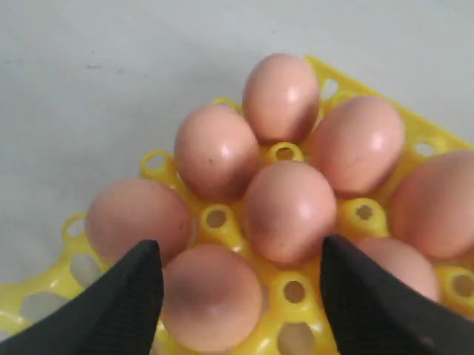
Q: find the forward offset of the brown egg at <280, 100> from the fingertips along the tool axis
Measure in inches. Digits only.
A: 3.1
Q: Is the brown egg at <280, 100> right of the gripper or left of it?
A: right
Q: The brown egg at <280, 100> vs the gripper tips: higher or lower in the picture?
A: higher
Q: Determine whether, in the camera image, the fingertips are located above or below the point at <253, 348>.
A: above
